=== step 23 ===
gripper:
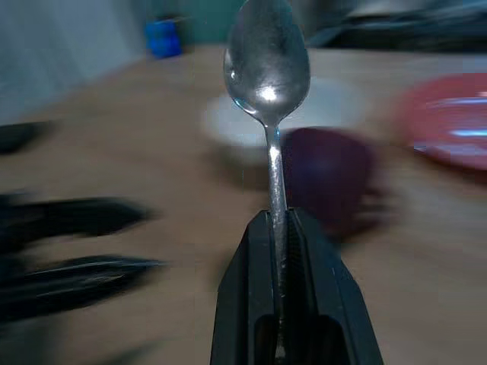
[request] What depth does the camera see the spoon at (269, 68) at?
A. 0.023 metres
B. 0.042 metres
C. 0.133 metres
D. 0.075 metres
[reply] C.
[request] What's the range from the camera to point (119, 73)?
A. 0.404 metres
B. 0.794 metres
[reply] B.
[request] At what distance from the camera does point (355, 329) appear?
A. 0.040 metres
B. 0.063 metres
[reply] B.
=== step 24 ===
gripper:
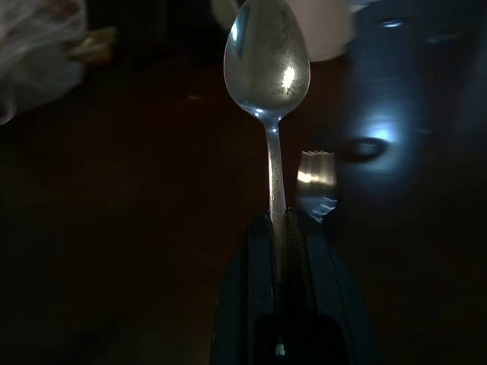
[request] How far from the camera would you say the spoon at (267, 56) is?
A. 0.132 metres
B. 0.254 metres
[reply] A.
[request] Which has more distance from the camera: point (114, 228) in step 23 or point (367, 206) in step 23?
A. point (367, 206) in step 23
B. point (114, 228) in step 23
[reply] A.
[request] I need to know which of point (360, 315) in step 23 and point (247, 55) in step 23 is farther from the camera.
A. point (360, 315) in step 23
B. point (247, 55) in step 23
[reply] B.
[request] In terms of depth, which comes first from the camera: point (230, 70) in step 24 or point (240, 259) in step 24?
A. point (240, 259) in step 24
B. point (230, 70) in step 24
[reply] A.
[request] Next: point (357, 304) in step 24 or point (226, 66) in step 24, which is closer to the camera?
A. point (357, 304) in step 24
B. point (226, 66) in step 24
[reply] A.
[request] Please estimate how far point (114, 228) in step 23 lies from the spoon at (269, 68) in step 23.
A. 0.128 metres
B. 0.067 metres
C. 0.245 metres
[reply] A.
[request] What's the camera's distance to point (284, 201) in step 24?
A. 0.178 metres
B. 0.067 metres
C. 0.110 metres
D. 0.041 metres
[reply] C.
